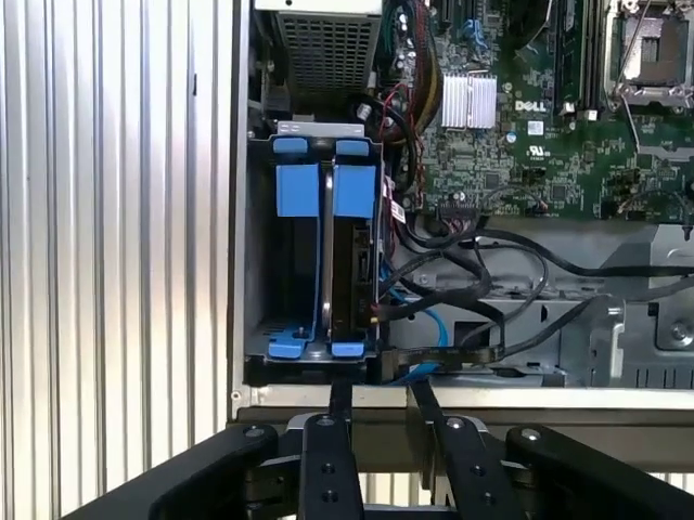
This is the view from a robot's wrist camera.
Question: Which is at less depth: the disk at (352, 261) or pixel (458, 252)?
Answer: the disk at (352, 261)

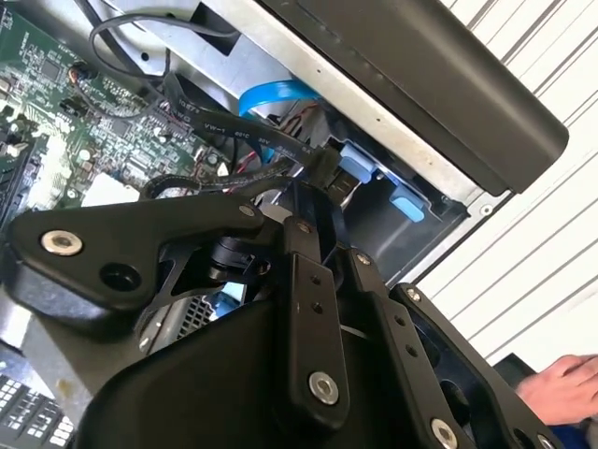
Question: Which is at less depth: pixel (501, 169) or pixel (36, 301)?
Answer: pixel (36, 301)

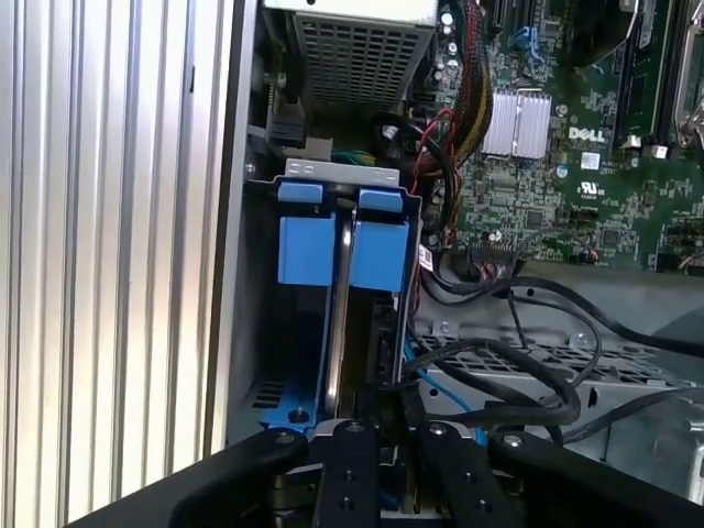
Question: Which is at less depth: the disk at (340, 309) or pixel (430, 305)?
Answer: the disk at (340, 309)

